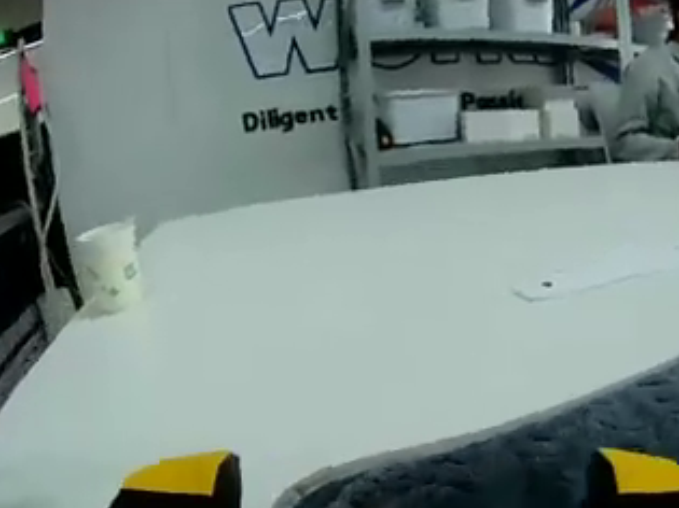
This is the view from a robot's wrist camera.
Prompt: Camera distance of point (516, 158)? (in metres) No need to be exact.
Response: From the viewpoint of this photo, point (516, 158) is 2.7m away.

Prompt: Estimate how far point (516, 158) lies from point (309, 82) in the physical scene. (in metres) No need to be exact.
Response: Point (309, 82) and point (516, 158) sit about 1.3m from each other.

Prompt: Check: point (309, 82) nearer than 1.1m to camera? (Y/N)
Response: N

Prompt: Need the camera-distance difference: point (240, 203) minus point (488, 382). (in metres) No need to be exact.
Response: With point (488, 382) set to zero depth, point (240, 203) sits at 2.3m.

